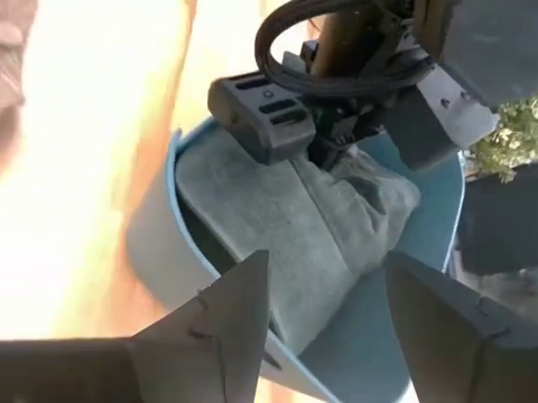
[request] Is the top button located right of the jaws in this frame? Answer yes or no.
[reply] no
[request] Which vertical direction in the image leads the gripper toward the top button?
[reply] up
